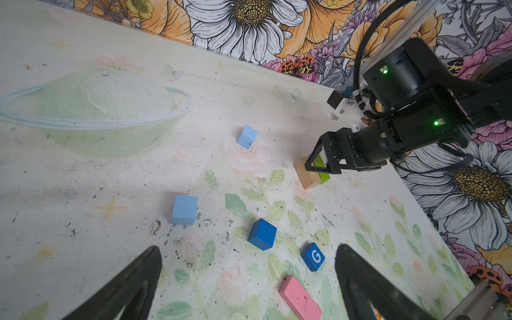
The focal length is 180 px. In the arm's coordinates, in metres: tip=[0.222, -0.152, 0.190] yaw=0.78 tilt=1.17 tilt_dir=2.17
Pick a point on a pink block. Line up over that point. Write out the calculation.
Pink block: pixel (297, 298)
Spot straight below the gripper: (189, 287)
Error right in the image ≈ 0.150 m
Error up in the image ≈ -0.009 m
Image right, in the arm's axes = (cos(yaw), sin(yaw)) = (cos(0.78), sin(0.78)) = (0.711, 0.703)
Image up, in the arm's axes = (-sin(yaw), cos(yaw)) = (-0.703, 0.711)
Move = error right × image right + error up × image up = 0.150 × (0.711, 0.703) + (-0.009) × (-0.703, 0.711) = (0.113, 0.099) m
Target = tip + move = (0.222, -0.152) + (0.113, 0.099) = (0.335, -0.053) m
Distance to move = √(0.113² + 0.099²) = 0.150 m
Lined up before the move (within 0.02 m)? 0.150 ≥ 0.02, so no
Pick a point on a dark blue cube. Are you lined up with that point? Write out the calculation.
Dark blue cube: pixel (262, 236)
Spot straight below the gripper: (189, 287)
Error right in the image ≈ 0.088 m
Error up in the image ≈ 0.059 m
Image right, in the arm's axes = (cos(yaw), sin(yaw)) = (cos(0.78), sin(0.78)) = (0.711, 0.703)
Image up, in the arm's axes = (-sin(yaw), cos(yaw)) = (-0.703, 0.711)
Move = error right × image right + error up × image up = 0.088 × (0.711, 0.703) + 0.059 × (-0.703, 0.711) = (0.021, 0.104) m
Target = tip + move = (0.222, -0.152) + (0.021, 0.104) = (0.243, -0.048) m
Distance to move = √(0.021² + 0.104²) = 0.106 m
Lined up (within 0.02 m)? 0.106 ≥ 0.02, so no
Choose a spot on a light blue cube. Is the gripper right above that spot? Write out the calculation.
Light blue cube: pixel (185, 203)
Spot straight below the gripper: (189, 287)
Error right in the image ≈ -0.027 m
Error up in the image ≈ 0.086 m
Image right, in the arm's axes = (cos(yaw), sin(yaw)) = (cos(0.78), sin(0.78)) = (0.711, 0.703)
Image up, in the arm's axes = (-sin(yaw), cos(yaw)) = (-0.703, 0.711)
Move = error right × image right + error up × image up = -0.027 × (0.711, 0.703) + 0.086 × (-0.703, 0.711) = (-0.080, 0.042) m
Target = tip + move = (0.222, -0.152) + (-0.080, 0.042) = (0.142, -0.110) m
Distance to move = √((-0.080)² + 0.042²) = 0.090 m
Lined up (within 0.02 m)? 0.090 ≥ 0.02, so no
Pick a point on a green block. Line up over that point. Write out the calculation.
Green block: pixel (319, 159)
Spot straight below the gripper: (189, 287)
Error right in the image ≈ 0.212 m
Error up in the image ≈ 0.205 m
Image right, in the arm's axes = (cos(yaw), sin(yaw)) = (cos(0.78), sin(0.78)) = (0.711, 0.703)
Image up, in the arm's axes = (-sin(yaw), cos(yaw)) = (-0.703, 0.711)
Move = error right × image right + error up × image up = 0.212 × (0.711, 0.703) + 0.205 × (-0.703, 0.711) = (0.007, 0.295) m
Target = tip + move = (0.222, -0.152) + (0.007, 0.295) = (0.229, 0.143) m
Distance to move = √(0.007² + 0.295²) = 0.295 m
Lined up before the move (within 0.02 m)? 0.295 ≥ 0.02, so no
